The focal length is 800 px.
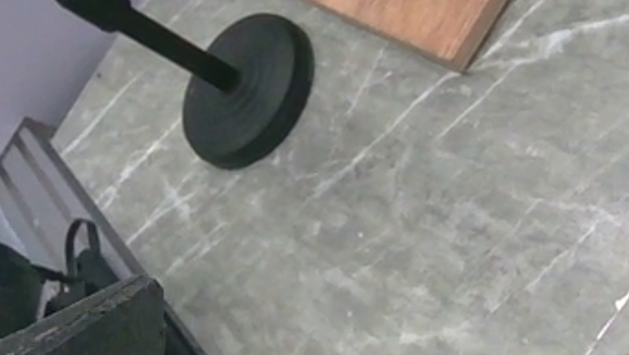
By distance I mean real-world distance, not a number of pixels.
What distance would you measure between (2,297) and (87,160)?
23.3 centimetres

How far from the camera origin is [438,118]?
1.437 feet

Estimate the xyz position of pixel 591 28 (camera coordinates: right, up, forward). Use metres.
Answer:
(0.141, 0.076, 0.391)

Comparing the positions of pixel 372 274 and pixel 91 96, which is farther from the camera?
pixel 91 96

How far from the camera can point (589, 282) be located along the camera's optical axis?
346 millimetres

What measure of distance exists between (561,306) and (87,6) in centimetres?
30.0

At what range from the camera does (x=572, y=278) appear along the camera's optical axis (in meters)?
0.35

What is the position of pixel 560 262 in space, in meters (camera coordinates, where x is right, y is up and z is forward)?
(0.114, -0.039, 0.359)

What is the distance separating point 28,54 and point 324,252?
0.39 meters

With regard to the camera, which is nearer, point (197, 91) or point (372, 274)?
point (372, 274)

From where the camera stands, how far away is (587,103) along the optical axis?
378 millimetres

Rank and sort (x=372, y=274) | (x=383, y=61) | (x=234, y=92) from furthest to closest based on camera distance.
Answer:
(x=234, y=92)
(x=383, y=61)
(x=372, y=274)

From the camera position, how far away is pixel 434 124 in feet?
1.44

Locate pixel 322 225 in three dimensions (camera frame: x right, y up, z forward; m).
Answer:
(0.006, -0.028, 0.468)

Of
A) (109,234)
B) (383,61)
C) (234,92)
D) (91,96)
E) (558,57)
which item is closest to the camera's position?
(558,57)

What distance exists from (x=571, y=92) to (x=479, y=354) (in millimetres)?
136

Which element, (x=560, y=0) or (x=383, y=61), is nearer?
(x=560, y=0)

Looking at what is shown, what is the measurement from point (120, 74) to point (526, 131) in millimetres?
390

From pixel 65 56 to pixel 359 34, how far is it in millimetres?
335

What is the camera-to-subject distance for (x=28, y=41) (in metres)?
0.71

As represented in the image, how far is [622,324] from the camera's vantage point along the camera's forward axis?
1.078 ft

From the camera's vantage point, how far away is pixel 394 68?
47.3cm

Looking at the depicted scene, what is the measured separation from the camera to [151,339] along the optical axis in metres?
0.15
